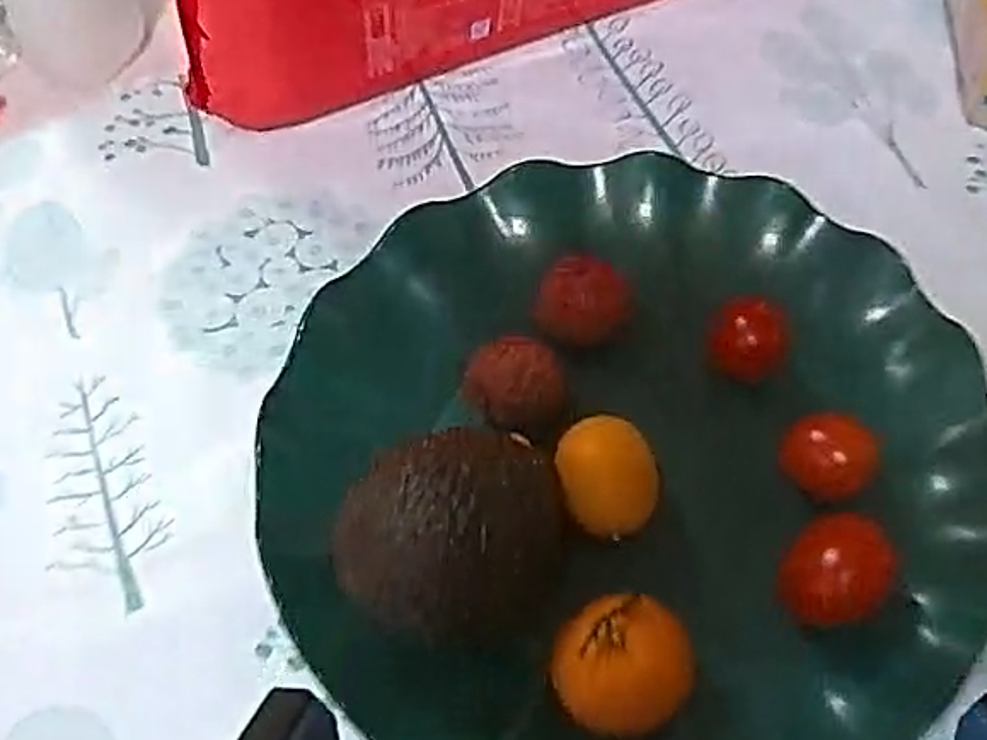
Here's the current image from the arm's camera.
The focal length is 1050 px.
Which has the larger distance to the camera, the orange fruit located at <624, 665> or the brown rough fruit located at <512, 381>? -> The brown rough fruit is the farther one.
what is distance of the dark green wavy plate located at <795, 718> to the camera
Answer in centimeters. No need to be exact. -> The depth is 30 cm.
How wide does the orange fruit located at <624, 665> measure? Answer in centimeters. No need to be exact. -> 4 cm wide.
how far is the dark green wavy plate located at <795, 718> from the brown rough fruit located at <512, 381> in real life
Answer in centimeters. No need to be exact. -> Around 13 cm.
